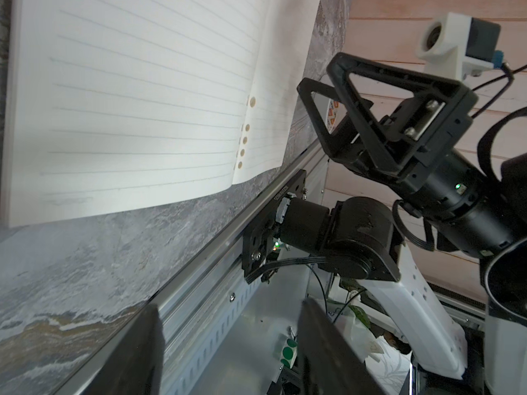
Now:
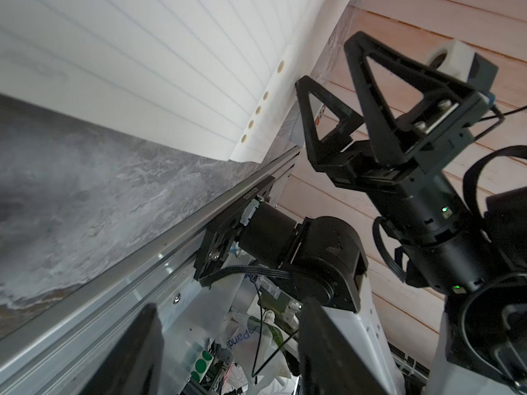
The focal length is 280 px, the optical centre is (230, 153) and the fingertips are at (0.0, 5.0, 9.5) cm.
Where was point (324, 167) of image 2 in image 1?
[339, 160]
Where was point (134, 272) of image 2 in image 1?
[184, 284]
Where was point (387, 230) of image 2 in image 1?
[408, 210]
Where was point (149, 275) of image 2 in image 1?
[200, 283]
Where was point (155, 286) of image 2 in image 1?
[209, 290]
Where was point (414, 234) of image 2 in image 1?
[433, 211]
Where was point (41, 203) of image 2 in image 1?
[103, 259]
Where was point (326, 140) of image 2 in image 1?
[338, 131]
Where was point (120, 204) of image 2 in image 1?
[155, 243]
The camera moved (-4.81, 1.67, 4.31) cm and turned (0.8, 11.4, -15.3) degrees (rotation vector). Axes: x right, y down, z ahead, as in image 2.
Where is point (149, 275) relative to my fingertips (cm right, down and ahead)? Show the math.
In image 1: (200, 283)
Lens distortion: small
Corrected for the turn = (200, 283) rotated by (-0.8, -11.4, 15.3) degrees = (105, 274)
Disparity in x = 105 - 149 = -44 px
Pixels from centre = 105 - 230 = -125 px
Depth = (focal length * move right - pixels from centre * move ahead) / disparity = (280 * (-4.81) - (-125) * 4.31) / (-44) = (-1346.8 - (-538.75)) / (-44) = -808.05 / (-44) = 18.4 cm
Right of the camera ≈ -5.3 cm
Down from the camera ≈ 7.5 cm
From the fingertips = (right, down, depth) - fingertips = (-5.3, 7.5, 18.4) - (0.0, 5.0, 9.5) = (-5.3, 2.5, 8.9) cm
Would the fingertips close on that exact spot? no
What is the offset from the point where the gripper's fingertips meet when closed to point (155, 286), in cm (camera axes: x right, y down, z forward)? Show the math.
In image 1: (209, 290)
Lens distortion: small
Corrected for the turn = (209, 290) rotated by (-0.8, -11.4, 15.3) degrees = (113, 283)
Disparity in x = 113 - 155 = -42 px
Pixels from centre = 113 - 230 = -117 px
Depth = (focal length * move right - pixels from centre * move ahead) / disparity = (280 * (-4.81) - (-117) * 4.31) / (-42) = (-1346.8 - (-504.27)) / (-42) = -842.53 / (-42) = 20.1 cm
Right of the camera ≈ -5.4 cm
Down from the camera ≈ 8.9 cm
From the fingertips = (right, down, depth) - fingertips = (-5.4, 8.9, 20.1) - (0.0, 5.0, 9.5) = (-5.4, 3.9, 10.6) cm
Would the fingertips close on that exact spot? no
